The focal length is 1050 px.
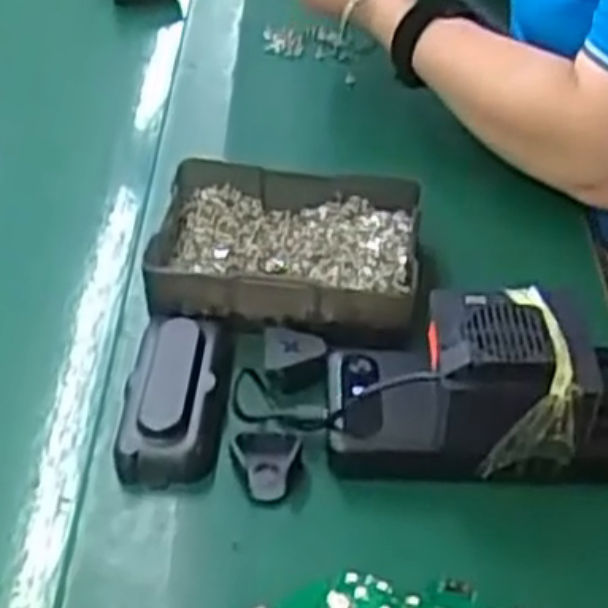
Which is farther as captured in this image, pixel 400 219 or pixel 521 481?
pixel 400 219

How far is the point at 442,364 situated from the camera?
1.695 ft

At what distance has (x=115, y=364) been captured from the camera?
0.61 metres

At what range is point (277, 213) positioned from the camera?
27.17 inches

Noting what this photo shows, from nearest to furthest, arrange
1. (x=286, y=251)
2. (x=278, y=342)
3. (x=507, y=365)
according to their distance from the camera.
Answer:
1. (x=507, y=365)
2. (x=278, y=342)
3. (x=286, y=251)

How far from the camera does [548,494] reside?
0.55 metres

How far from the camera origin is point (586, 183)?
700 mm

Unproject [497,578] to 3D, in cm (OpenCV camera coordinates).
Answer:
(9.0, 12.7, 50.5)

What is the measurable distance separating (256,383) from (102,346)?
0.11 meters

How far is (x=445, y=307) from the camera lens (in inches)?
21.45

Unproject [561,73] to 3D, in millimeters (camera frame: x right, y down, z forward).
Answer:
(168, -151, 686)

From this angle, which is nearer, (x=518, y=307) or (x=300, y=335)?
(x=518, y=307)

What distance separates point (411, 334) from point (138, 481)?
17.4 cm

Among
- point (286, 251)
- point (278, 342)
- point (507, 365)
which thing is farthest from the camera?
point (286, 251)

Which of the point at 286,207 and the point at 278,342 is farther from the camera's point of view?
the point at 286,207

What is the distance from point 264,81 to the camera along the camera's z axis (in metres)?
0.89

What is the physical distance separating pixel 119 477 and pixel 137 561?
5.5cm

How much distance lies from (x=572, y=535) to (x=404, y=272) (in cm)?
17.8

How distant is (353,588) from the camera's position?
0.49 metres

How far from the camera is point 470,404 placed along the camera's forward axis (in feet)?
1.68

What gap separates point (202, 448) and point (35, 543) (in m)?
0.10

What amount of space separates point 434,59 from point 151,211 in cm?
22.1

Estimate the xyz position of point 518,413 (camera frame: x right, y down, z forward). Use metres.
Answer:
(0.103, 0.052, 0.515)
